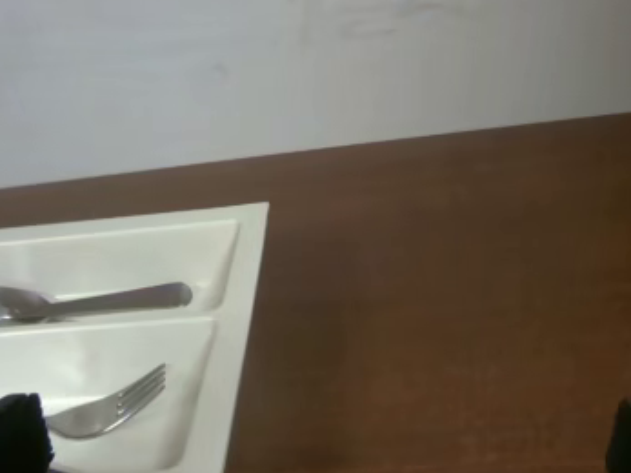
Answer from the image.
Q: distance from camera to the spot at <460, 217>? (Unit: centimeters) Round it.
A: 47 cm
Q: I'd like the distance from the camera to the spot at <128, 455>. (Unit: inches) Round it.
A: 12 in
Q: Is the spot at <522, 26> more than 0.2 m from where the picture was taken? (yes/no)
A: Yes
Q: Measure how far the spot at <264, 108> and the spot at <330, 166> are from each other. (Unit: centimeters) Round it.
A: 9 cm
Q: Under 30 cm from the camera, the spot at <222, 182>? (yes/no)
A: No
